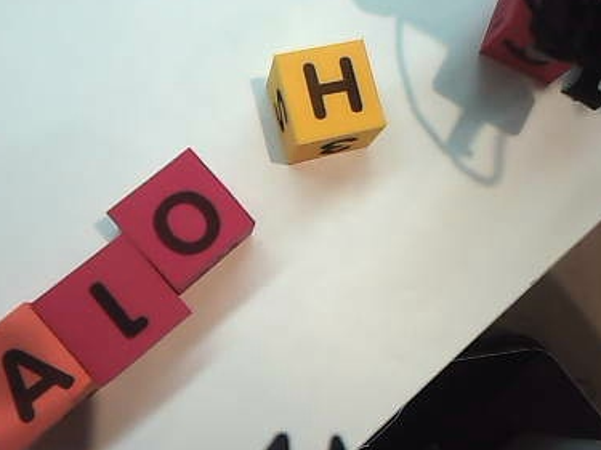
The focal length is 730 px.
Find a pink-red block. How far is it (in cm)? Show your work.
Position in the image: (181, 218)
Endpoints: (147, 180), (216, 260)
Span in the image = sqrt((216 - 147)^2 + (260 - 180)^2) = 106 px
Actual span: about 5.2 cm
Depth = focal length * actual span / span in the image = 730 * 5.2 / 106 = 35.8 cm
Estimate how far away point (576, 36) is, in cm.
35.2
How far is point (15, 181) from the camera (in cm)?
39.3
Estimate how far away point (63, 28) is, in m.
0.415
